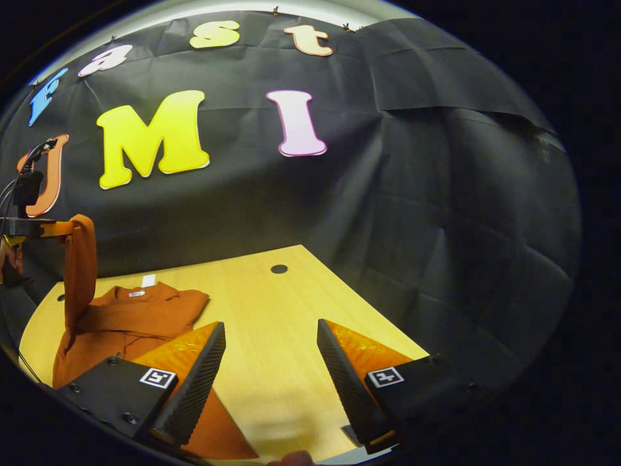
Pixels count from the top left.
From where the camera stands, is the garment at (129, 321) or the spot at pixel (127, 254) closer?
Looks like the garment at (129, 321).
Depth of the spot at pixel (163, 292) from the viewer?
44.2 centimetres.
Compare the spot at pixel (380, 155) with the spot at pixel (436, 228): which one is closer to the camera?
the spot at pixel (436, 228)
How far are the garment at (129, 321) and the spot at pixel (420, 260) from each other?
They're about 93.8 centimetres apart.
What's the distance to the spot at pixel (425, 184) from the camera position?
Looks like 63.6 centimetres.
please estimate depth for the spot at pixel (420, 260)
The spot at pixel (420, 260) sits about 70.5 centimetres away.
